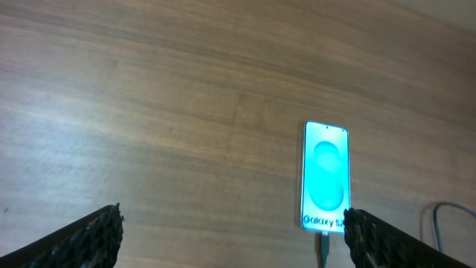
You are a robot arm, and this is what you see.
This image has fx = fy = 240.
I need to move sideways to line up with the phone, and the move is 12 centimetres right.
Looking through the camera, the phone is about 33 centimetres away.
